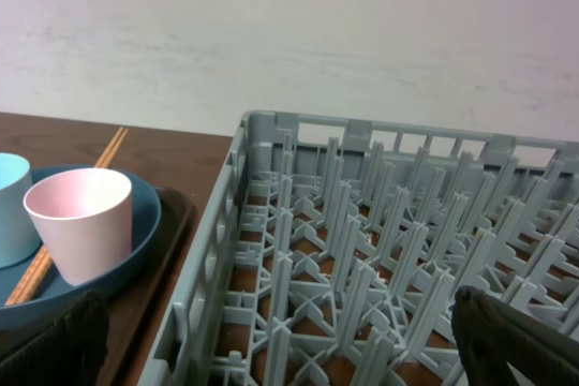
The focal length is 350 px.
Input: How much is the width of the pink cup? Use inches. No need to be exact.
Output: About 3in, judging by the image.
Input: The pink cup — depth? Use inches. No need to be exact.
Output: Roughly 12in from the viewpoint.
